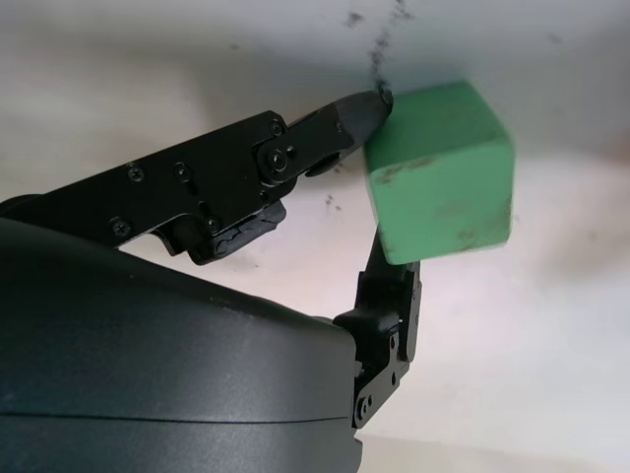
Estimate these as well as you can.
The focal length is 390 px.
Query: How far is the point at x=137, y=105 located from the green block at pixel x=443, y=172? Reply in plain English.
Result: Just about 14.3 cm.
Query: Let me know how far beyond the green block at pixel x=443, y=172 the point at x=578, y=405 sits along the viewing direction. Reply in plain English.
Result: by 28.5 cm
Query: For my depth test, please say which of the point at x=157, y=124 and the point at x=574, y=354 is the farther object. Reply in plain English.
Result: I'd go with the point at x=574, y=354.
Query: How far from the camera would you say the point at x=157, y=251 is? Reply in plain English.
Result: That's 23.6 cm.
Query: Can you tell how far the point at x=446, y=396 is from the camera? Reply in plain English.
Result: 42.2 cm from the camera.
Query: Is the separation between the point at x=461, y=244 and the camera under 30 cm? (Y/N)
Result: Y.
